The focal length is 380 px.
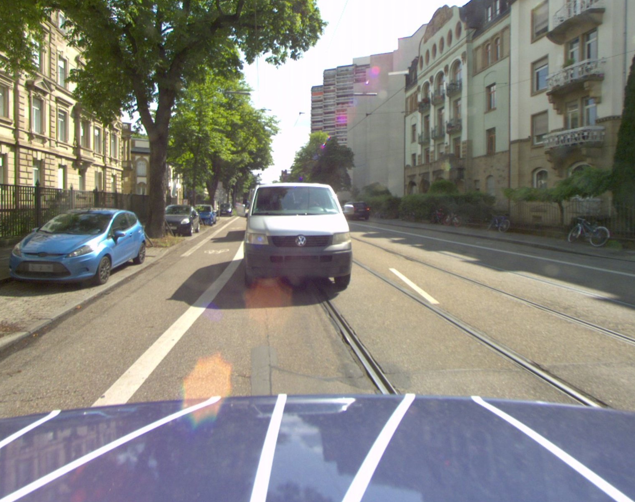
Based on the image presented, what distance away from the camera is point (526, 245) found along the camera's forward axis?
50.0 feet

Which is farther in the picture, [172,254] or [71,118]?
[71,118]

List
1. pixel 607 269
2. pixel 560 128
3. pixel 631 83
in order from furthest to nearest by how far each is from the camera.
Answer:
pixel 560 128 > pixel 631 83 > pixel 607 269

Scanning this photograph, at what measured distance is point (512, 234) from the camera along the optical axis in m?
18.8

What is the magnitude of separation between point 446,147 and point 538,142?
1098cm

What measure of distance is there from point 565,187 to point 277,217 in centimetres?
1436

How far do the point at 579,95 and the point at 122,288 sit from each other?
25060mm

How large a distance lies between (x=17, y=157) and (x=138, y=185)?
2730 centimetres

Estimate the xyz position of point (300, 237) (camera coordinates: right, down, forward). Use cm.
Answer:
(-31, -24, 610)

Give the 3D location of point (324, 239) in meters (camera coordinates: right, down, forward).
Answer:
(0.08, -0.21, 6.18)

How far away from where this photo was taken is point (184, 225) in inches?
653

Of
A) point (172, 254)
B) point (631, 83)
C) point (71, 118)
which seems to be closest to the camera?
point (172, 254)

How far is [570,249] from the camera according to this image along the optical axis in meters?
14.1

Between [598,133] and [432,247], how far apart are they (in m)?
13.1

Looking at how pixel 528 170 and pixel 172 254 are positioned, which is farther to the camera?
pixel 528 170

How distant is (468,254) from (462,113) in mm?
24774

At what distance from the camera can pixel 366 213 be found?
3435 cm

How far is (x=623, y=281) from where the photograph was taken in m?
8.99

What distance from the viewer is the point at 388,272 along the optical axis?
9.17 m

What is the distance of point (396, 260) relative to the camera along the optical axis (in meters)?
11.1

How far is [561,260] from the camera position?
12.1 m

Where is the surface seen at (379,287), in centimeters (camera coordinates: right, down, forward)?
(115, 66, 762)

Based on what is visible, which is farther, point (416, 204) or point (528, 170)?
point (416, 204)
